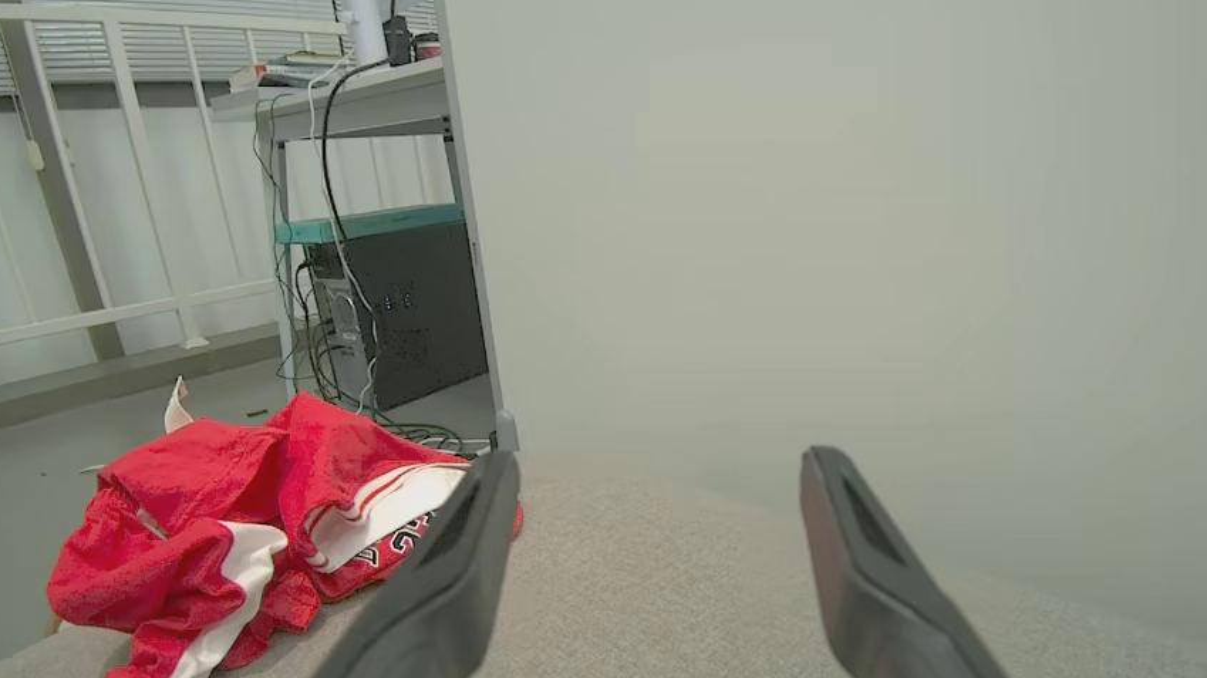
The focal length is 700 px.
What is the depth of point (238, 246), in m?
2.222
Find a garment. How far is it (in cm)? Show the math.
Pixel: (223, 495)
Opposite edges: (155, 440), (282, 629)
Size in pixels = √((282 - 155)² + (629 - 440)²) = 228 px
Actual size ≈ 12.9 cm
Depth = focal length × actual size / size in pixels = 700 × 12.9 / 228 = 39.6 cm
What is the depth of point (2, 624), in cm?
99.9
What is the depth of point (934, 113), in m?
0.584
